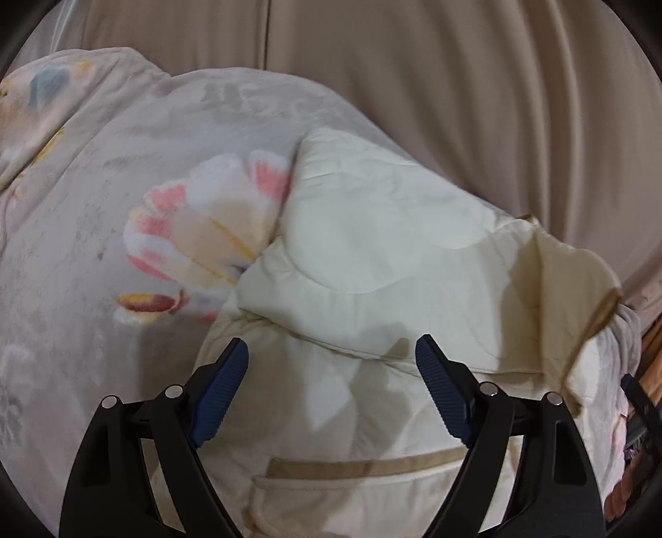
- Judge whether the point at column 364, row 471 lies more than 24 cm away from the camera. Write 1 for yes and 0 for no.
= 0
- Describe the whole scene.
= A padded, cream-coloured garment with tan edging is folded on soft grey fabric printed with pink, white and yellow flowers. Smooth beige fabric hangs in folds behind it. Two black gripper fingers with dark blue pads reach in from the bottom of the view.
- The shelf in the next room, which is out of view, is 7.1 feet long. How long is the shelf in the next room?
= 7.1 feet
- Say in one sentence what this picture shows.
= A cream quilted garment with tan trim lies folded on grey floral fabric, with two black gripper fingers in front of it.
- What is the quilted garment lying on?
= It is lying on a grey fabric with a floral print.
